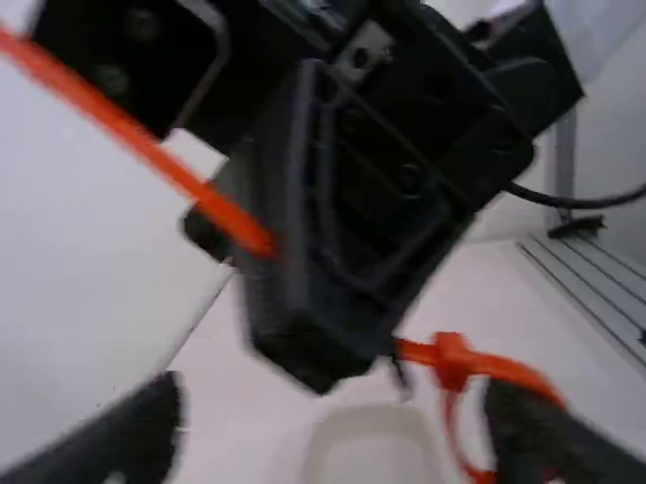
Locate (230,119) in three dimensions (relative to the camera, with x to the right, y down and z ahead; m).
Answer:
(-0.036, -0.045, 0.141)

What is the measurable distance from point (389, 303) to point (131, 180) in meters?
0.703

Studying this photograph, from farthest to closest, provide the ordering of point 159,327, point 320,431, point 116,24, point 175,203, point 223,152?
point 175,203, point 159,327, point 320,431, point 223,152, point 116,24

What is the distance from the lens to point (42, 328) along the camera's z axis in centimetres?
45.9

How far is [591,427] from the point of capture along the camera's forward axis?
0.071m

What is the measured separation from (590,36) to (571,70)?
0.024 m

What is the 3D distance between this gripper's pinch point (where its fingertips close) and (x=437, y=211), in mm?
51

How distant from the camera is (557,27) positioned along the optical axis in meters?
0.195

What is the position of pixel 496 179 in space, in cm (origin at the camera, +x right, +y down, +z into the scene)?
(4.9, -2.0, 11.6)

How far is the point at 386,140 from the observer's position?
109 mm

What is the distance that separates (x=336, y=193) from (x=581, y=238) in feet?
2.685

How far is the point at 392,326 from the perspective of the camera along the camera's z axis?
6.6cm

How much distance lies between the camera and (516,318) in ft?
2.026

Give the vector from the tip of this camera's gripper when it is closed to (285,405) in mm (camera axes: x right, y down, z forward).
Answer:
(-63, 179, 429)

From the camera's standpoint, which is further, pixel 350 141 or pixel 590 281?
pixel 590 281

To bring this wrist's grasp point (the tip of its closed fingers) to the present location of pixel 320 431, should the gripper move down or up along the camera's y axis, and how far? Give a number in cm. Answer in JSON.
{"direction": "down", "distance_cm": 17.1}

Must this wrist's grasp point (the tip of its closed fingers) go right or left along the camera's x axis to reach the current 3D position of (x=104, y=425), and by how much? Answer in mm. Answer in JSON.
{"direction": "left", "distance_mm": 46}

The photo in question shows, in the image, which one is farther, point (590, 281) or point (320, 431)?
point (590, 281)

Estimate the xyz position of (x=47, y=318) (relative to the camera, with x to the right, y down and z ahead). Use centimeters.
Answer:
(-34.1, 8.7, 46.8)

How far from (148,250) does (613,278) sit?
2.508 ft

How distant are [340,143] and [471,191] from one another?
44 millimetres

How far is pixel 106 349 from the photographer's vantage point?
1.804 ft

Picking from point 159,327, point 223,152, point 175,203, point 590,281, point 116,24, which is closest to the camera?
point 116,24

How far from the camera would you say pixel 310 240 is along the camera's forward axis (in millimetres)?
65

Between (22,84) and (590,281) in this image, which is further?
(590,281)

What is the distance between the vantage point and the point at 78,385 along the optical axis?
1.621ft

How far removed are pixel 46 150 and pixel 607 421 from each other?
622 millimetres
